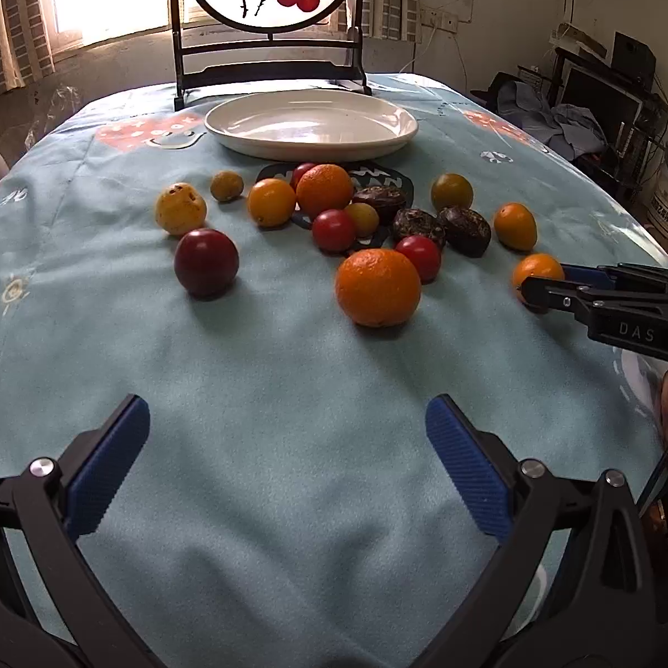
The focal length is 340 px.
Operator: Can you estimate how wide the dark red plum located at (206, 262) actually is? A rough figure will do.
Robot: 38 millimetres.
Operator: How much distance lies between the dark red plum located at (206, 262) and the empty white plate located at (311, 123), point to point? A rough figure will do.
Robot: 316 millimetres.
